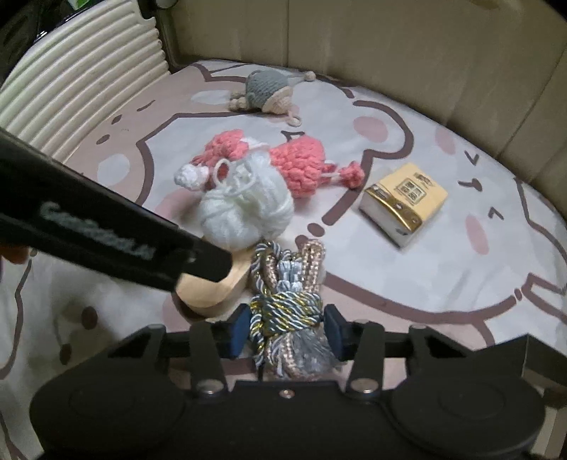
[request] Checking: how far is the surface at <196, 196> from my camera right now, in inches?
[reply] Roughly 9.0 inches
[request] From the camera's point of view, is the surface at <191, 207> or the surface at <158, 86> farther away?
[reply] The surface at <158, 86>
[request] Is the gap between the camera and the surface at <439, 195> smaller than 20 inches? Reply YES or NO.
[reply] YES
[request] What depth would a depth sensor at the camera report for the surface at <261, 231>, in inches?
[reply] Roughly 6.4 inches
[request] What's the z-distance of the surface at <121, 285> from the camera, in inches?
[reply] Roughly 7.2 inches
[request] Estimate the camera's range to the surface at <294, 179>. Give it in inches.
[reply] Roughly 7.8 inches
